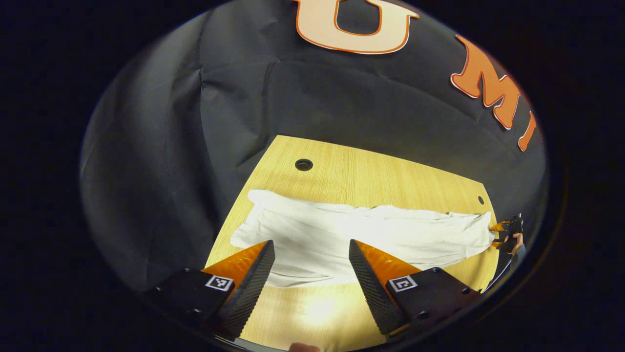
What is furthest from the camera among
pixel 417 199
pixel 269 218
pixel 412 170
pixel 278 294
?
pixel 412 170

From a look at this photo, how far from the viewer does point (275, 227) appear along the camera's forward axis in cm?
31.3

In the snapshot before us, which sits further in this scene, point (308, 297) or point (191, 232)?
point (191, 232)

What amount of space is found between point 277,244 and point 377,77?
1.635 ft

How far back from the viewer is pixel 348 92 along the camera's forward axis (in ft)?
1.17

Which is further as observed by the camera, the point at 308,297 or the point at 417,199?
the point at 417,199

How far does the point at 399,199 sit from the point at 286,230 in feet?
1.06

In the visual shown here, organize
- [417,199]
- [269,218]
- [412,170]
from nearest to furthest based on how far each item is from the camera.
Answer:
[269,218]
[417,199]
[412,170]

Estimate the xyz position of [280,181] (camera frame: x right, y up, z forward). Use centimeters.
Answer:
(-8.8, -0.7, 42.4)

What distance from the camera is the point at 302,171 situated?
0.46 meters

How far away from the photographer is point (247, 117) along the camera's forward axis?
415mm

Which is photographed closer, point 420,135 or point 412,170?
point 420,135

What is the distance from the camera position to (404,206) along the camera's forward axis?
380 mm

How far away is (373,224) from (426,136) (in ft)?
1.19

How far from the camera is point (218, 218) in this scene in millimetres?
631

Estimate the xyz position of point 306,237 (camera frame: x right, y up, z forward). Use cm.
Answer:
(-1.2, -13.8, 30.3)

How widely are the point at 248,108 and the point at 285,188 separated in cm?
29.6

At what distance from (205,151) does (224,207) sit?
0.997ft

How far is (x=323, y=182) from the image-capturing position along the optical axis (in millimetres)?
430

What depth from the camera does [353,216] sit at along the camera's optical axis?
0.34 m

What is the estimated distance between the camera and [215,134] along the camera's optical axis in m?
0.40

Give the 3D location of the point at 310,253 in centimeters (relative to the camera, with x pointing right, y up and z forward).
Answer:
(-0.4, -16.9, 28.2)

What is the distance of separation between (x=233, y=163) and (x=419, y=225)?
602mm
